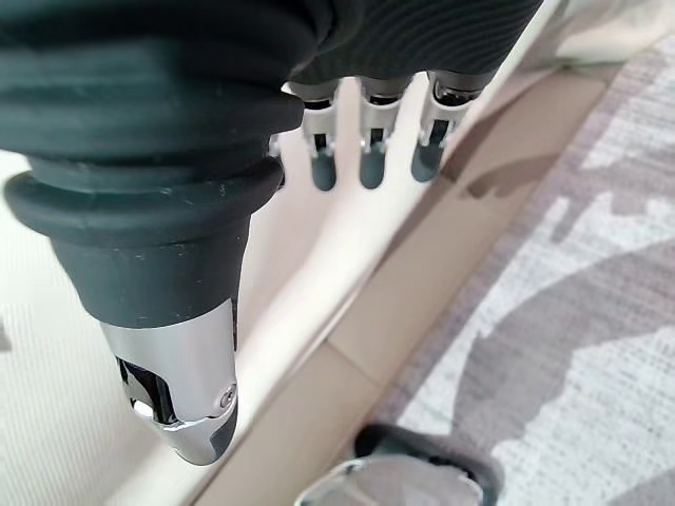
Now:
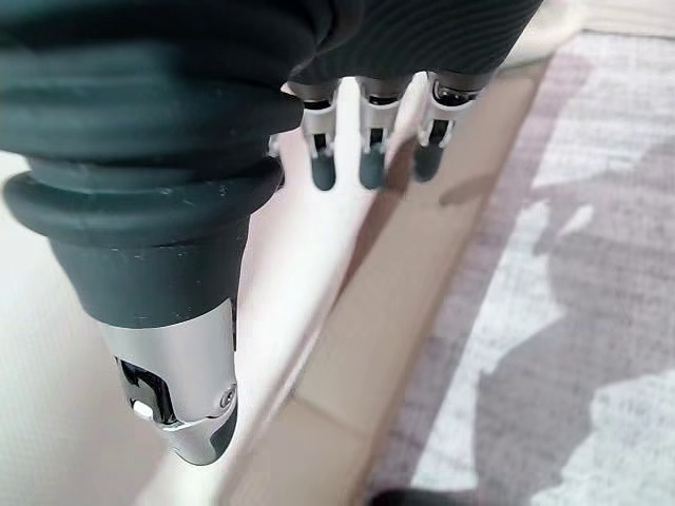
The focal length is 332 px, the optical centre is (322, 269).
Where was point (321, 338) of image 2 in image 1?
[356, 300]
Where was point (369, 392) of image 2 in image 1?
[388, 350]
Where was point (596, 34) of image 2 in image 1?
out of view
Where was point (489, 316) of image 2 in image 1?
[496, 299]
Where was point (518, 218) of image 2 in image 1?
[547, 212]
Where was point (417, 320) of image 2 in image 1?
[439, 299]
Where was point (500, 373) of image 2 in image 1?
[493, 349]
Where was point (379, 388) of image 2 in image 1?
[396, 348]
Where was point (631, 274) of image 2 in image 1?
[635, 285]
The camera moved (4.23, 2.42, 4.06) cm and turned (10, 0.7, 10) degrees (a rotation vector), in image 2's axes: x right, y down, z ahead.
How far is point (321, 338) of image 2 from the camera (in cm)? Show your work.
In image 1: (356, 300)
Lens distortion: small
Corrected for the turn = (356, 300) rotated by (-10, -0.7, -10) degrees = (363, 353)
Shift in x = 363 - 321 = 42 px
Pixels from centre = 363 - 322 = 41 px
Depth = (focal length * move right - pixels from centre * move ahead) / shift = (332 * 4.23 - 41 * 4.06) / 42 = (1404.36 - 166.46) / 42 = 1237.9 / 42 = 29.5 cm
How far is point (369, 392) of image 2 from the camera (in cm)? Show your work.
In image 1: (388, 350)
Lens distortion: small
Corrected for the turn = (388, 350) rotated by (-10, -0.7, -10) degrees = (406, 401)
Shift in x = 406 - 369 = 37 px
Pixels from centre = 406 - 322 = 84 px
Depth = (focal length * move right - pixels from centre * move ahead) / shift = (332 * 4.23 - 84 * 4.06) / 37 = (1404.36 - 341.04) / 37 = 1063.32 / 37 = 28.7 cm
